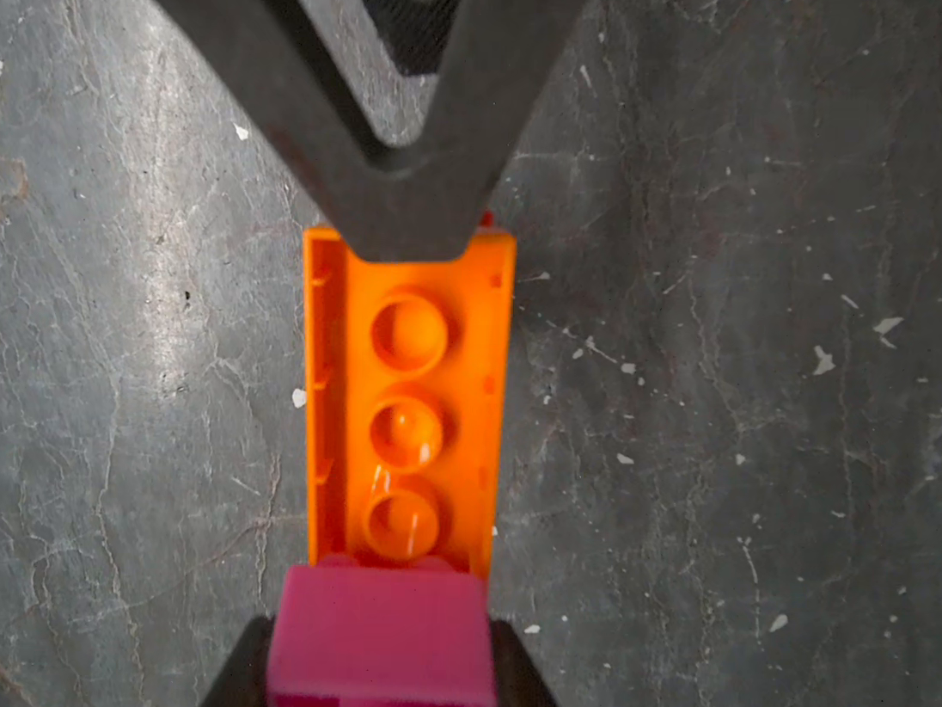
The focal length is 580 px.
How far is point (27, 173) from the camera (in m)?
0.217
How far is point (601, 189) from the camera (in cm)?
20.6
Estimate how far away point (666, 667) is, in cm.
25.7
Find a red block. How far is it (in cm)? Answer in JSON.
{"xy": [381, 652], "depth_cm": 8.1}
